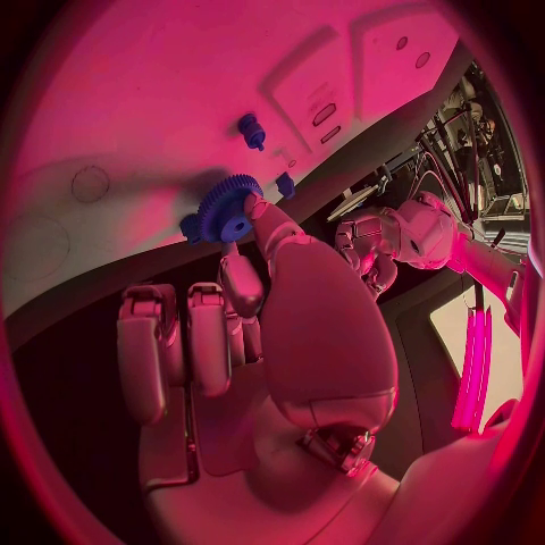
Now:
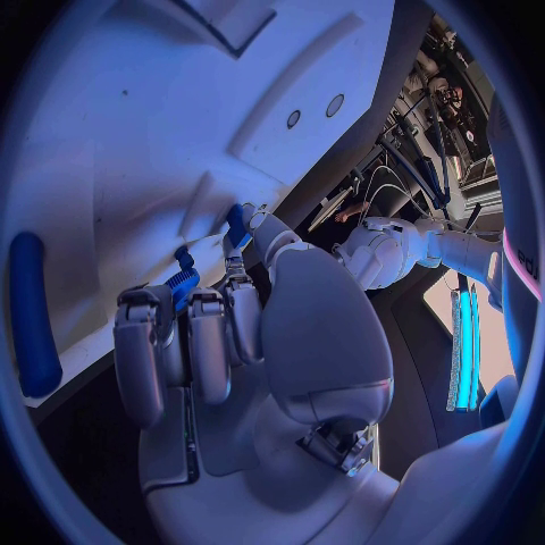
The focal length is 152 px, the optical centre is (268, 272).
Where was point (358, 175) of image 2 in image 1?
[386, 174]
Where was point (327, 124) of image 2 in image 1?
[409, 75]
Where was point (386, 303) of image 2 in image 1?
[392, 315]
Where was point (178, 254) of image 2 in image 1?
[245, 123]
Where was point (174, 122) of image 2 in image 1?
out of view
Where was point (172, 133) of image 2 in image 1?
out of view
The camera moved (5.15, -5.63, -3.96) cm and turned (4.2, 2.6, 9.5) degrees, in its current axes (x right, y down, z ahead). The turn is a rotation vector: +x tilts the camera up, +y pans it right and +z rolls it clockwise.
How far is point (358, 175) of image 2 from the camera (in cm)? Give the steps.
Match in image 1: (386, 174)
Lens distortion: too large to triangulate
Depth ≈ 101.2 cm
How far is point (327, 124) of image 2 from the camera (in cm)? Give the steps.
Match in image 1: (409, 75)
Lens distortion: too large to triangulate
Depth ≈ 11.6 cm
